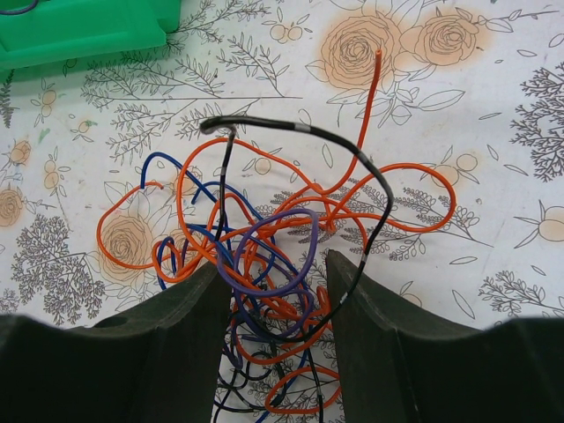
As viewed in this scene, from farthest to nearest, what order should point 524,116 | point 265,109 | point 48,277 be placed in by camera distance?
point 48,277, point 265,109, point 524,116

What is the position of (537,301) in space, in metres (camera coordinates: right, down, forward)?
(0.104, 0.035, 0.140)

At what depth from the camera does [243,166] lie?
0.617 feet

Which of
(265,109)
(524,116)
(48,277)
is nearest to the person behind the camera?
(524,116)

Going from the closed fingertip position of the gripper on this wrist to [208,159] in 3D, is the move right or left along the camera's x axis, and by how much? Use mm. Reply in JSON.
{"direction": "left", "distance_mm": 40}

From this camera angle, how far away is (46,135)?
0.777 feet

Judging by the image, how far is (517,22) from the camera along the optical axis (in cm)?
15.6

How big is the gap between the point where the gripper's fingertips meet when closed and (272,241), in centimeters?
2.7

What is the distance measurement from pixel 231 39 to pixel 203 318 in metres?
0.169

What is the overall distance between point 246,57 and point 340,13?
56 mm

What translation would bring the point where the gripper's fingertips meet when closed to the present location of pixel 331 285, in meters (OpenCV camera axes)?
(0.021, 0.008, -0.012)

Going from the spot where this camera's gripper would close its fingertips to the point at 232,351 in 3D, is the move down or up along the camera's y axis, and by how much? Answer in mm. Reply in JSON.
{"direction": "down", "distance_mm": 47}

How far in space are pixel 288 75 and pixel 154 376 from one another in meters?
0.166

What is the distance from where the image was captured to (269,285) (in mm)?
174

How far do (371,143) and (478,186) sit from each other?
0.051 metres

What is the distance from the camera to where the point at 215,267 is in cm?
12.3

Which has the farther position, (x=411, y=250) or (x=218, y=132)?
(x=218, y=132)

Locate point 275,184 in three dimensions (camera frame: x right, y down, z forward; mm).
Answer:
(-4, -16, 181)

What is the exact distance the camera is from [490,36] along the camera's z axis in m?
0.158

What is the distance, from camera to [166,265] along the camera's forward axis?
0.635ft

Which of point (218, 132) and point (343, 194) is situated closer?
point (343, 194)

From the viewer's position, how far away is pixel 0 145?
24.9cm

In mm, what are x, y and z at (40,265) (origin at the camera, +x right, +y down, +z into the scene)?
(-158, 33, 223)

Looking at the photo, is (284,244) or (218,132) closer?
(284,244)

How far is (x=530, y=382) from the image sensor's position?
1.28 inches

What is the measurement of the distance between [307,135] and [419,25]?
7.6cm

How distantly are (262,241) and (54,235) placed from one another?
0.486 feet
